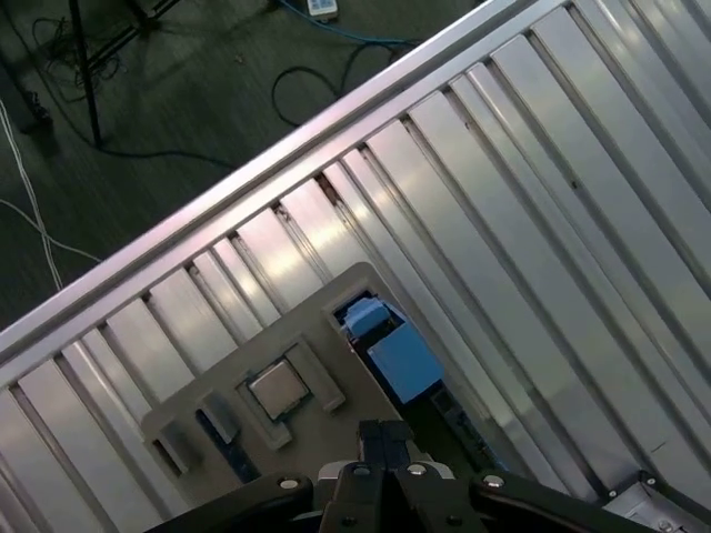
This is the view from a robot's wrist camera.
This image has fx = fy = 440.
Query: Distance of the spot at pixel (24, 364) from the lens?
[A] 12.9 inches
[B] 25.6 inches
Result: [A]
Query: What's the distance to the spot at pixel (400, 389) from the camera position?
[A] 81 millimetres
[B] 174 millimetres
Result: [B]
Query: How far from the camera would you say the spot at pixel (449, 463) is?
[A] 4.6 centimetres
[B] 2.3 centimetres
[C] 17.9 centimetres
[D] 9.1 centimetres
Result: [C]
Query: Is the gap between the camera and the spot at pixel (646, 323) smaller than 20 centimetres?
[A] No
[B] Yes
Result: [A]
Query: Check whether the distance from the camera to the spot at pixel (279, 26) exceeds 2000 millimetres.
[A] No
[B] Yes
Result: [A]
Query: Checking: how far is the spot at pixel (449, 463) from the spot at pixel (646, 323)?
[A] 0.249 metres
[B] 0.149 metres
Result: [A]
